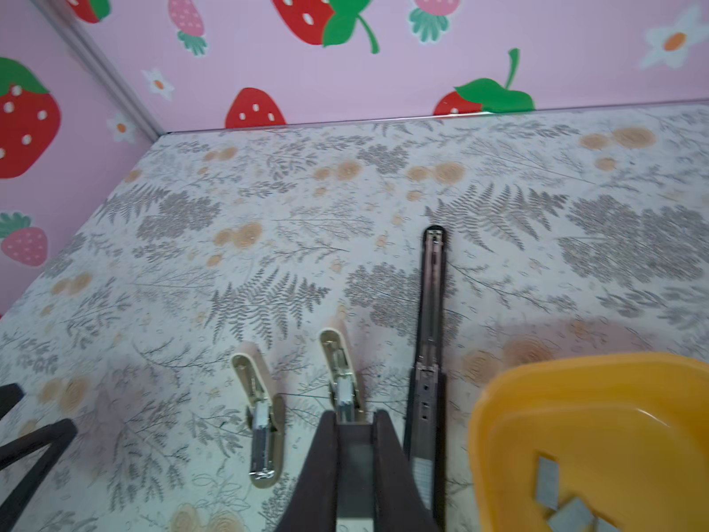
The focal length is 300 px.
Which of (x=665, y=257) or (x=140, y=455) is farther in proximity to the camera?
(x=140, y=455)

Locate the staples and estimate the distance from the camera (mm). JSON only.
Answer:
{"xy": [548, 479], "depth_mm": 207}

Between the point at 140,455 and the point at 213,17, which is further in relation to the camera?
the point at 213,17

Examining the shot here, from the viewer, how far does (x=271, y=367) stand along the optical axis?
0.313 m

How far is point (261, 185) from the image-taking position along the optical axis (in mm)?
483

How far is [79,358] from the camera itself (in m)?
0.385

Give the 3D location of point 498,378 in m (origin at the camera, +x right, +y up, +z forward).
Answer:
(0.094, -0.068, 0.195)

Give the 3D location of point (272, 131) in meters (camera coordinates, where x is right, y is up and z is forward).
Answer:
(-0.156, 0.239, 0.563)

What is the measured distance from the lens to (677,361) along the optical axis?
17.6 cm

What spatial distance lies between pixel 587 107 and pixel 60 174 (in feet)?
2.946

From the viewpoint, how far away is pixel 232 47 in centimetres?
50.6

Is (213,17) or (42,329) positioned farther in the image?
(213,17)

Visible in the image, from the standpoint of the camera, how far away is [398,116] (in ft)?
1.688

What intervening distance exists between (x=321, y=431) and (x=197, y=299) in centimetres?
35.9

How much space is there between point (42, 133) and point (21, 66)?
0.327 feet

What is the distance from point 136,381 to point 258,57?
49.4 cm

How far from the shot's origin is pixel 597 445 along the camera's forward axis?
0.214 meters

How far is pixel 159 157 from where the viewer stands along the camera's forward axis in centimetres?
61.9
